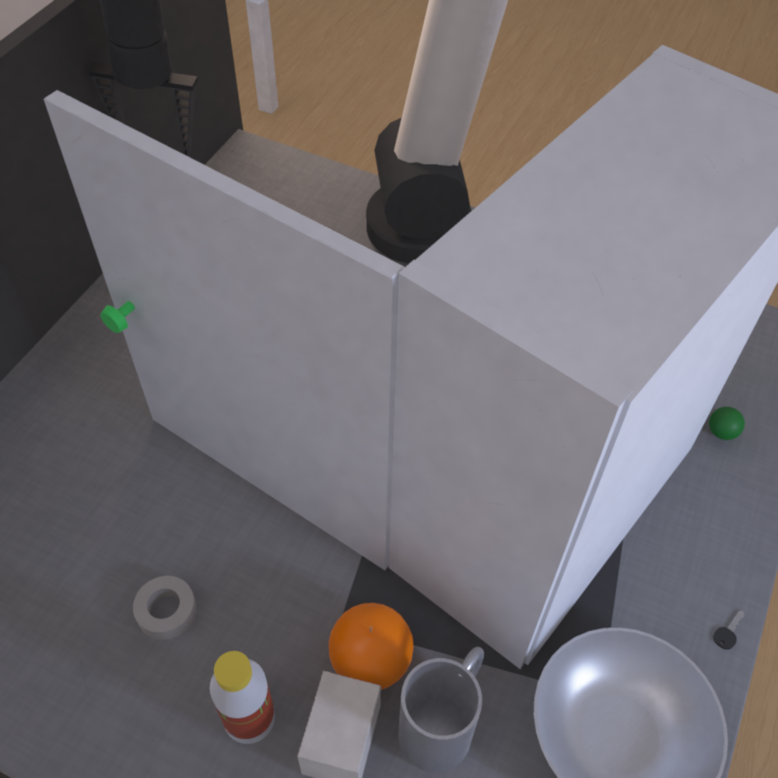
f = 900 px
<question>I want to know how far the bowl at <628, 710> is from the box at <339, 727>. Give it in centimeters. Format: JSON</question>
<answer>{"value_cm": 28}</answer>
<question>Which is the far one, the bowl at <628, 710> or the spot at <598, 509>? Format: JSON</question>
<answer>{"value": "bowl at <628, 710>"}</answer>
<question>What depth does the camera see the spot at <104, 75> at? Give it in centimeters. Format: JSON</question>
<answer>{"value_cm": 100}</answer>
<question>What distance separates the bottle at <242, 698> from the spot at <229, 460>? Give it in centimeters. Format: JSON</question>
<answer>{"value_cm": 30}</answer>
<question>Estimate the true distance between the spot at <565, 738> and the spot at <254, 690>. Give it in centimeters. Format: JSON</question>
<answer>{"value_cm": 29}</answer>
<question>Order the spot at <254, 690> and the spot at <229, 460> by distance to the camera: which is closest? Format: JSON</question>
<answer>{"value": "spot at <254, 690>"}</answer>
<question>What distance separates the box at <339, 727> from the camera? Give it in centimeters. Format: JSON</question>
<answer>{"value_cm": 78}</answer>
<question>Could you estimate how far the bottle at <242, 698> is from the camera? Give it in centimeters. Format: JSON</question>
<answer>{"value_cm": 75}</answer>
